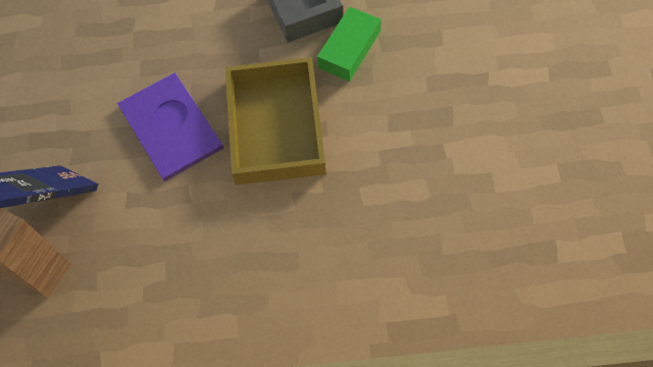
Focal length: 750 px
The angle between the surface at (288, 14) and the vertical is 90°.
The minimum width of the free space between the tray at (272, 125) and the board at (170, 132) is 1.1 cm.
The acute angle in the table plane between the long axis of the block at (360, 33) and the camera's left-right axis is 62°.
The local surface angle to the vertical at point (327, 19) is 0°.
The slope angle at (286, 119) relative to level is 0°.
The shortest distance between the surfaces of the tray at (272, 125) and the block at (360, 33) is 0.7 cm.
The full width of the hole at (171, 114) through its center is 4.0 cm.
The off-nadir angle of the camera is 25°.
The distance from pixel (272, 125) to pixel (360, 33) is 16.0 cm.
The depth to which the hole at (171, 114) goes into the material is 0.4 cm.
